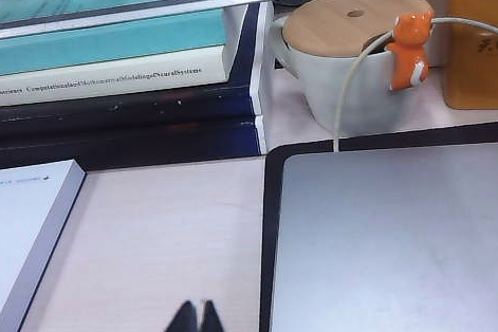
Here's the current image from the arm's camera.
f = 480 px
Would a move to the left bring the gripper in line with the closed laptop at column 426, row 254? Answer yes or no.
no
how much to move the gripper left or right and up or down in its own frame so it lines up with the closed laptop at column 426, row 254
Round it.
Go 4 inches to the right and 4 inches down.
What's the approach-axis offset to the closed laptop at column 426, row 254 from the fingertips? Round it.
That'd be 4 inches.
